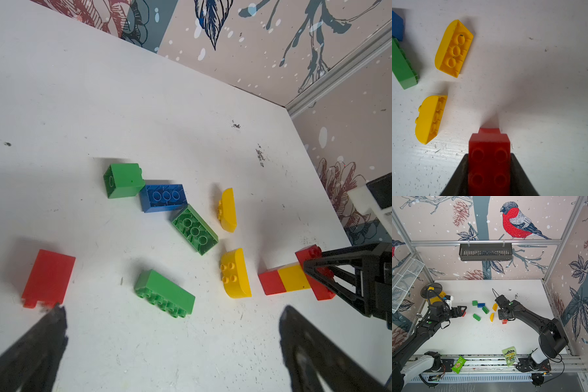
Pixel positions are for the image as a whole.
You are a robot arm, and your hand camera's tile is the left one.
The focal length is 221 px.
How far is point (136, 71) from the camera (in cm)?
41.9
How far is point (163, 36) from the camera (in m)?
0.485
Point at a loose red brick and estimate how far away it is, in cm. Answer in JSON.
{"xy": [48, 278], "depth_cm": 18.9}
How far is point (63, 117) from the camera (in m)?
0.296
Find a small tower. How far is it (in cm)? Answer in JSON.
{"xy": [288, 280], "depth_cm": 33.5}
